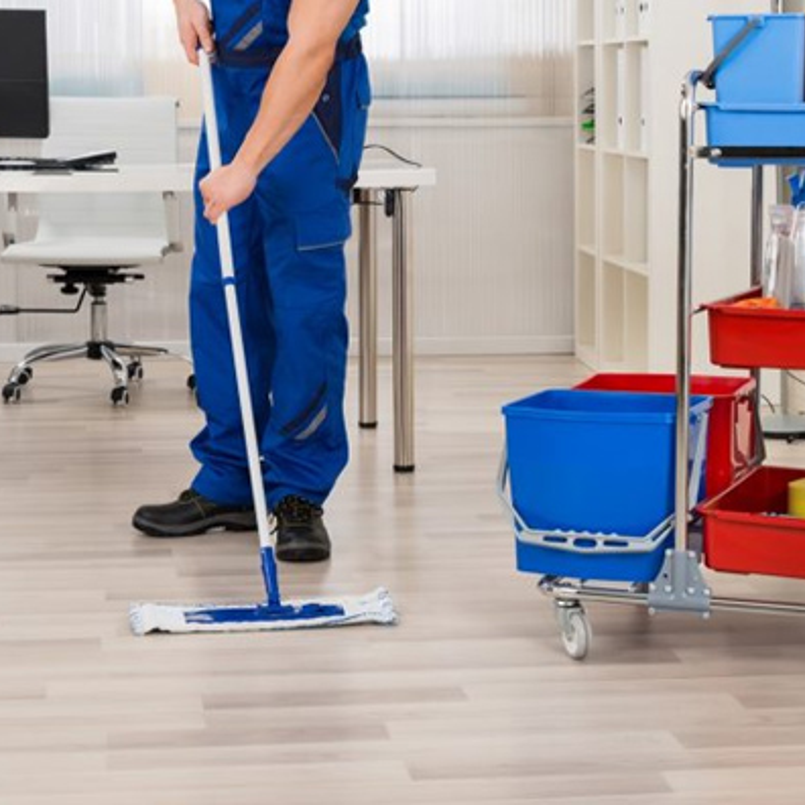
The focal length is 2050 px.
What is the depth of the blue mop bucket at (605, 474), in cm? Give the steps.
Endpoints: (500, 480), (703, 480)
True size ≈ 29.2 cm
Size in pixels = 703 - 500 = 203 px
Depth = focal length · true size / size in pixels = 2050 · 29.2 / 203 = 294.9 cm
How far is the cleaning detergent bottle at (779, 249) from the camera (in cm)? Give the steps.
Endpoints: (781, 204), (780, 306)
True size ≈ 15.2 cm
Size in pixels = √((781 - 780)² + (306 - 204)²) = 102 px
Depth = focal length · true size / size in pixels = 2050 · 15.2 / 102 = 305.5 cm
